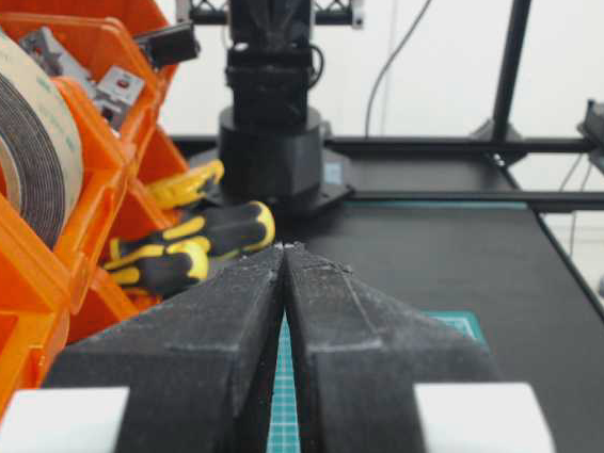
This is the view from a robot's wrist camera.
Input: in the picture how much farther away the surface at (374, 19) is than the rack seen at (11, 269)
Reply in plain English.
Output: Something like 187 cm.
Input: Let me know how far beyond the surface at (235, 124) the surface at (567, 33) sits along the viewing direction. Reply in plain English.
Output: The surface at (567, 33) sits 134 cm further back.
Input: What is the depth value of the surface at (444, 276)? Reply in plain English.
Output: Its depth is about 13 cm.
Input: I need to know if the surface at (423, 117) is closer than 400 cm to the camera. Return a boolean.
Output: True
Input: Am I right that the surface at (441, 42) is closer to the camera than the surface at (390, 162), or not? Return a boolean.
Output: False
Input: What's the as-the-crow-flies distance from the surface at (423, 117) to the rack seen at (11, 269)? Reply in plain English.
Output: Roughly 217 cm in a straight line.
Input: Find the distance between the surface at (441, 42) and the surface at (390, 162). Reply in plain English.
Output: Best guess: 134 cm.
Input: If I drew a straight line from the surface at (235, 124) to the surface at (374, 19), how long would it be? Reply in plain English.
Output: Somewhere around 140 cm.
